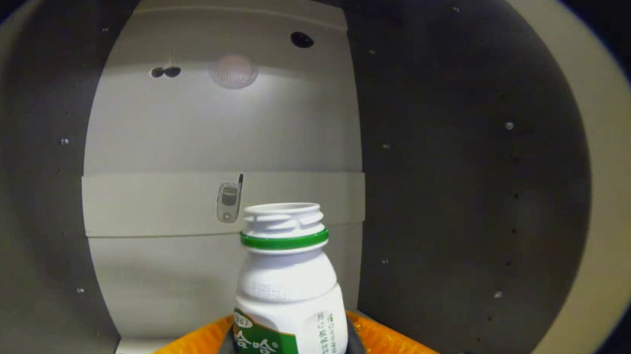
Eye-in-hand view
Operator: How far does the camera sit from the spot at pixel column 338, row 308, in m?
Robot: 0.097 m
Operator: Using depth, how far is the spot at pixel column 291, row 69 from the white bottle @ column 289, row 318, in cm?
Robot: 32.5 cm
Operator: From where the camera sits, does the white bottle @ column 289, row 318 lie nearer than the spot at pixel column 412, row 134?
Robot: yes
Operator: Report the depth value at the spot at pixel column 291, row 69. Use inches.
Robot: 12.1 in
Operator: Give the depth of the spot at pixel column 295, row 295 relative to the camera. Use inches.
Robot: 3.4 in
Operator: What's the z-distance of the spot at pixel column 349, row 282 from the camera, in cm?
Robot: 32.5 cm
